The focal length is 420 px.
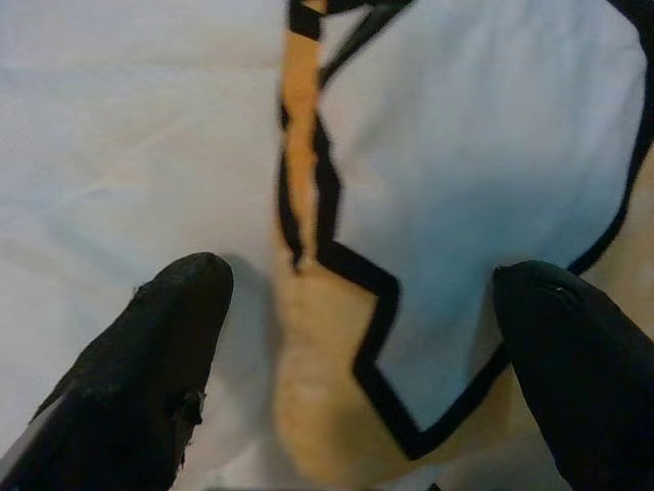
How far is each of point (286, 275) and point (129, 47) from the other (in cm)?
8.7

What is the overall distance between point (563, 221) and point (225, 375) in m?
0.10

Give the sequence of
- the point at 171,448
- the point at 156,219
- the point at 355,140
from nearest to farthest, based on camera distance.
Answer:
the point at 171,448, the point at 355,140, the point at 156,219

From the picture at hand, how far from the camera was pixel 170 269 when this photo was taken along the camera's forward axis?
90mm

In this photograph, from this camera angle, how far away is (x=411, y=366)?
9.5cm

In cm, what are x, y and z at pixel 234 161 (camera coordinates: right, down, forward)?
(-2.6, -2.3, 11.2)

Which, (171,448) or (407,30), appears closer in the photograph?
(171,448)

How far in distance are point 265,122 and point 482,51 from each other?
0.184 ft

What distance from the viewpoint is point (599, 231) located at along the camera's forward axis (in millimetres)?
106

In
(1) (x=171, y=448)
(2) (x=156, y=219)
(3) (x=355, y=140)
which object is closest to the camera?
(1) (x=171, y=448)

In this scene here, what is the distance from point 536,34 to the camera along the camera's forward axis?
0.332 feet

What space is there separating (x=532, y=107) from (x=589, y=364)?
0.06 meters

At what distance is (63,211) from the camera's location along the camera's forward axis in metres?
0.12

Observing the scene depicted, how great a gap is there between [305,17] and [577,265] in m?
0.09

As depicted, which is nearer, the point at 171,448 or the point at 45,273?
the point at 171,448

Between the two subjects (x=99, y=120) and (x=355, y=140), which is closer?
(x=355, y=140)

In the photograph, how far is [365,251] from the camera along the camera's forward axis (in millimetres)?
92

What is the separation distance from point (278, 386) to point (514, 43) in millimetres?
101

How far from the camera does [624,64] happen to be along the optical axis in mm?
107

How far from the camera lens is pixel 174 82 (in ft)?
0.40

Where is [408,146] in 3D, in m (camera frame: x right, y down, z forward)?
(0.018, -0.022, 0.094)

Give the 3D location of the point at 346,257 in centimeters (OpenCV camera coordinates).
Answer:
(0.4, 0.2, 9.1)

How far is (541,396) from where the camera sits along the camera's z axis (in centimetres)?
7.9
